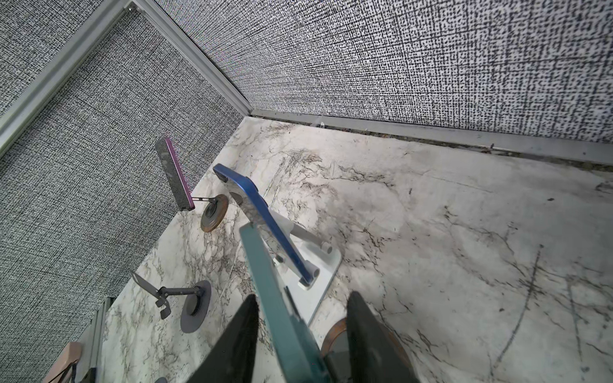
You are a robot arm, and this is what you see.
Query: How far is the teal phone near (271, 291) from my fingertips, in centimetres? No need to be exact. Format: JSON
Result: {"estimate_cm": 3}
